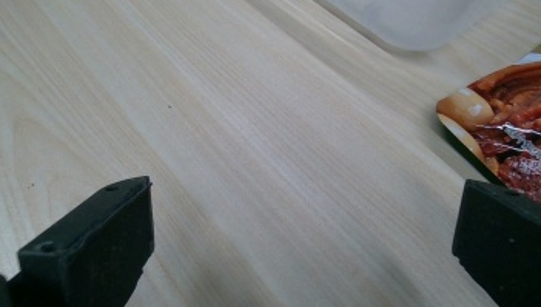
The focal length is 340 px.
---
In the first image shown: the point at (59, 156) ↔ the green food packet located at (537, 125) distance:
194 mm.
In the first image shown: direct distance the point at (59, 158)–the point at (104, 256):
92 mm.
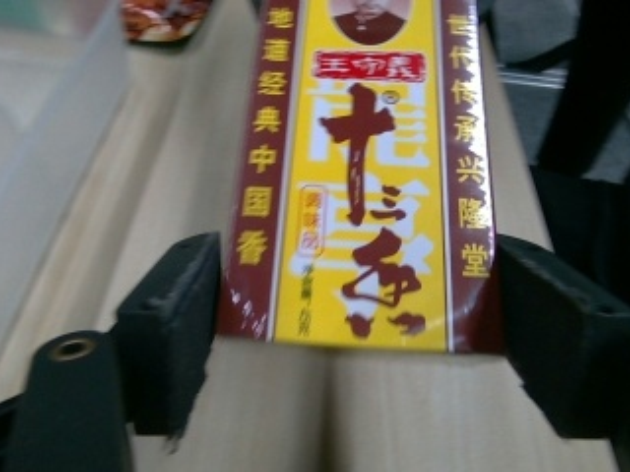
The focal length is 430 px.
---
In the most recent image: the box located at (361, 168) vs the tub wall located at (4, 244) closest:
The box.
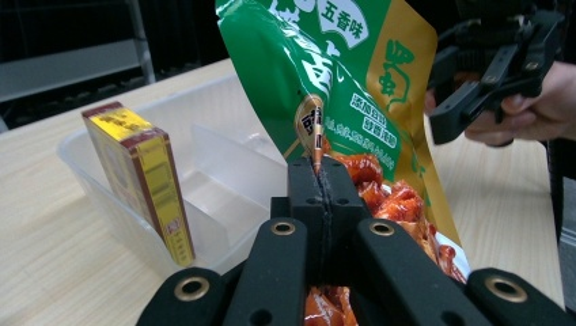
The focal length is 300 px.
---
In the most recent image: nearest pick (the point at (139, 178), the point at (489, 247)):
The point at (139, 178).
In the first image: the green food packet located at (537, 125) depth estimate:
135 mm.
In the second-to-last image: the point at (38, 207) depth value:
166 mm.
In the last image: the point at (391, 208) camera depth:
117 mm.
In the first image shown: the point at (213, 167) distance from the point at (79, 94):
75 mm.
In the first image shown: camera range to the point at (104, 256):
64 mm.
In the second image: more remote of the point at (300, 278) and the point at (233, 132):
The point at (233, 132).
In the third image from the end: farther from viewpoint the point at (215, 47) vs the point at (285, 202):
The point at (215, 47).
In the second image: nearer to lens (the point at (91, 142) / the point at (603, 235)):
The point at (91, 142).
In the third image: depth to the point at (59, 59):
1470 mm.
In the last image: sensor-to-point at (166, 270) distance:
202 mm.
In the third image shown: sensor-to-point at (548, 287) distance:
246 mm.
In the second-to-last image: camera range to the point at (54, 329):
167 mm.
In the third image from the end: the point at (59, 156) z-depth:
136 mm.
